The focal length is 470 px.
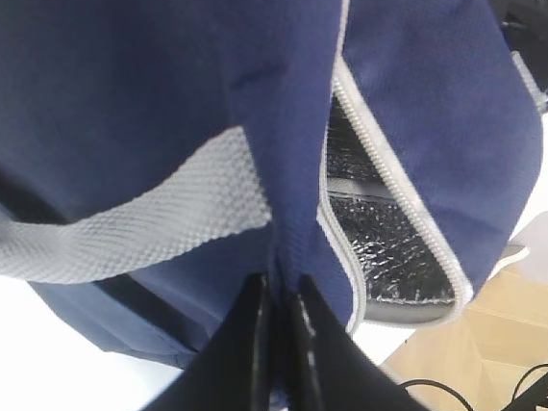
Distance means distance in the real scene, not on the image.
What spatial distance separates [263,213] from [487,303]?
164.6 cm

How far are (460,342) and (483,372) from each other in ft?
0.46

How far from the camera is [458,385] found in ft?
4.93

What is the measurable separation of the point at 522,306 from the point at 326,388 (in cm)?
177.9

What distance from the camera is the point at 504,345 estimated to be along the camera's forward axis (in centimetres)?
158.7

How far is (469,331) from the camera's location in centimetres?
152.7

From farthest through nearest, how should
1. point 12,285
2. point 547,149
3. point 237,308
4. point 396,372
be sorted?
point 396,372, point 547,149, point 12,285, point 237,308

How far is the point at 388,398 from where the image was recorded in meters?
0.07

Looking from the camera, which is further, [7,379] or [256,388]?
[7,379]

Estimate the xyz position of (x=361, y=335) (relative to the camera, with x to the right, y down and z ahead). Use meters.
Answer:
(0.066, 0.098, 0.366)

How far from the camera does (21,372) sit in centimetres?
26.7

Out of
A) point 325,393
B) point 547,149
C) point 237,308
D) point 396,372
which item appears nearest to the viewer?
point 325,393

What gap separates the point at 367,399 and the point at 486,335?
1676 millimetres

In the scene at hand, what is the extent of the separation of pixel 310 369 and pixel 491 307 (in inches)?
65.81

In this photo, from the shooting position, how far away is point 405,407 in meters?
0.07

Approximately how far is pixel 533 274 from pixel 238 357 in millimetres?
1683

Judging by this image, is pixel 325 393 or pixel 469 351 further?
pixel 469 351

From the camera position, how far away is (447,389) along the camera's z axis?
146.6 centimetres

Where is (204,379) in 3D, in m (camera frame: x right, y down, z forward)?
(-0.011, 0.027, 0.075)

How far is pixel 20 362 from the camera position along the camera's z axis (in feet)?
0.88

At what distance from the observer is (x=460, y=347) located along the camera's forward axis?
1.51 meters

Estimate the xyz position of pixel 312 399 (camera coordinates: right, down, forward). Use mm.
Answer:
(6, 28, 69)

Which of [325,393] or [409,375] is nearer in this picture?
[325,393]
